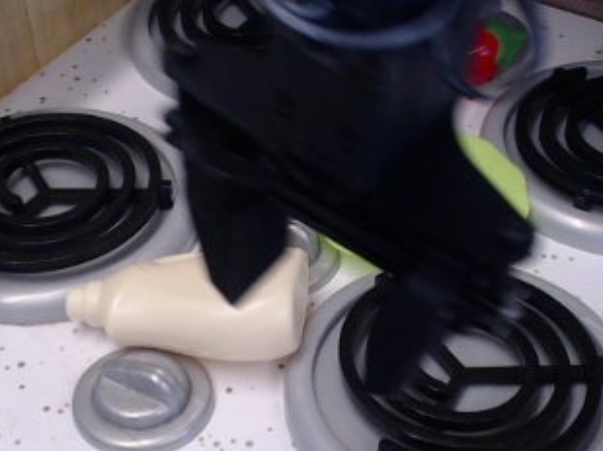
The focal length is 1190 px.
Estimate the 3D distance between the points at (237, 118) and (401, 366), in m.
0.072
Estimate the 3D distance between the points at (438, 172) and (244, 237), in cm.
6.6
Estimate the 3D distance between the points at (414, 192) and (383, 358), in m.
0.049
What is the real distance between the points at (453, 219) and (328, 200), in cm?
3.8
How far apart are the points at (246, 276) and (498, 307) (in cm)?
8.5
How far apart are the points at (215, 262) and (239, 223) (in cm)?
1.4
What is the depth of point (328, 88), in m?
0.246
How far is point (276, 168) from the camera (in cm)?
29.0
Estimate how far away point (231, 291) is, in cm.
32.3
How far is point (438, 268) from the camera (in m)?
0.269
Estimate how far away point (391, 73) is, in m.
0.239
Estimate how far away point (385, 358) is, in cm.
29.3
